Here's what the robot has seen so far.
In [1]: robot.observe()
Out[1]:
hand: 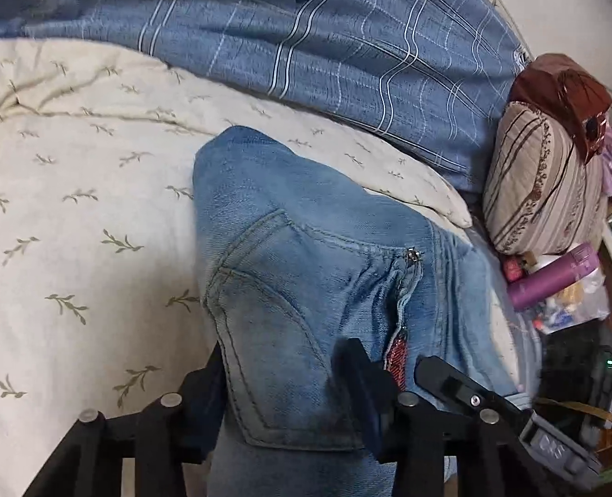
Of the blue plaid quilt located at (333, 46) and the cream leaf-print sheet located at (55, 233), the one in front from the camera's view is the cream leaf-print sheet.
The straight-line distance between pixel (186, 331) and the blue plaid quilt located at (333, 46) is 13.8 inches.
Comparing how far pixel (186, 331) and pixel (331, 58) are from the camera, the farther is pixel (331, 58).
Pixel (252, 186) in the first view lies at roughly 5.1 inches from the camera.
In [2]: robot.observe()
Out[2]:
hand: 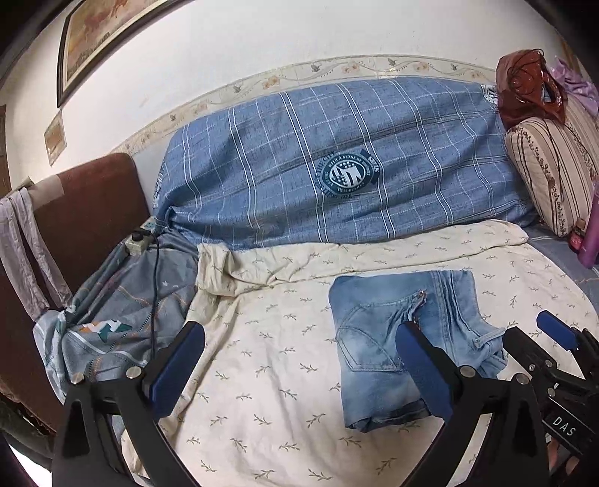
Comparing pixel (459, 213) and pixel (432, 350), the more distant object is pixel (459, 213).
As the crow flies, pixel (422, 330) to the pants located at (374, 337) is 2.3 inches.
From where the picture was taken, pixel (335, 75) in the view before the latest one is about 12.5 inches away.
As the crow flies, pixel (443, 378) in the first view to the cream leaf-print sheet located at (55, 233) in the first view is 9.1 inches.
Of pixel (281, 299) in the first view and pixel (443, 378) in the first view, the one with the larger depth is pixel (443, 378) in the first view.
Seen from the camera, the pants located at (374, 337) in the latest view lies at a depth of 9.8 inches.
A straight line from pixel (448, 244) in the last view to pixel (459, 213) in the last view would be 3.8 inches long.
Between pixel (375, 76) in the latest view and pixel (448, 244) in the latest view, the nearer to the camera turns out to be pixel (448, 244) in the latest view.
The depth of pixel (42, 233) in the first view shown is 4.3 inches.
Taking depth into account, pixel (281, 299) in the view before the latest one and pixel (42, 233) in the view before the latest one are 5.6 inches apart.
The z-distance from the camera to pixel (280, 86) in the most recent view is 25.8 inches.
